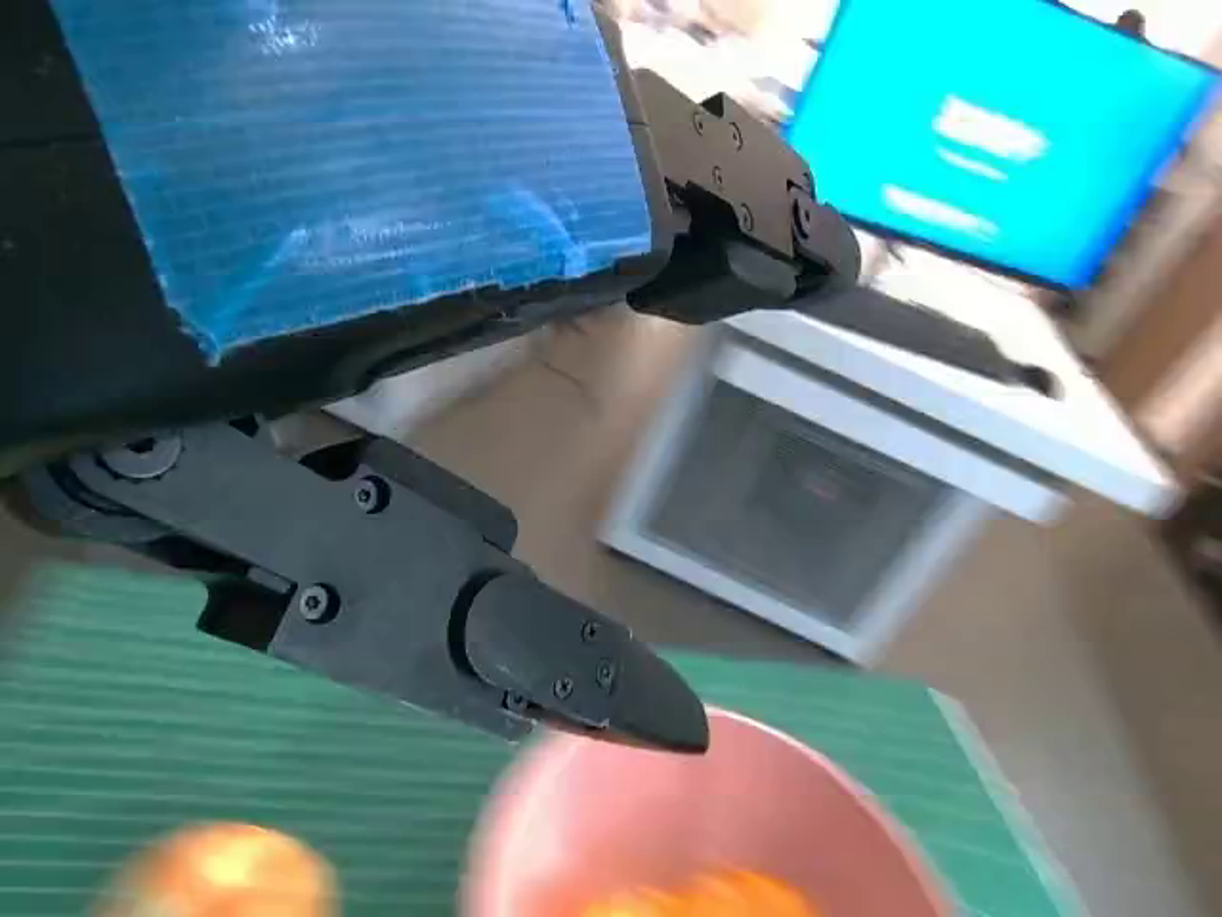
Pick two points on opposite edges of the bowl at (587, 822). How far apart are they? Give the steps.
True span ≈ 19.0 cm
Opposite edges: (482, 812), (884, 812)
Span in the image = 884 - 482 = 402 px
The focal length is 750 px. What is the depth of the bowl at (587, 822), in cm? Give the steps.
Depth = focal length × true span / span in the image = 750 × 19.0 / 402 = 35.4 cm
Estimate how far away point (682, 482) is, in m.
1.373
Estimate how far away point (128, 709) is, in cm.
34.7
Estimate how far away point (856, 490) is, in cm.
126.6
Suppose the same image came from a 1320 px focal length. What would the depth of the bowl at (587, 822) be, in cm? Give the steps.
Depth = focal length × true span / span in the image = 1320 × 19.0 / 402 = 62.4 cm
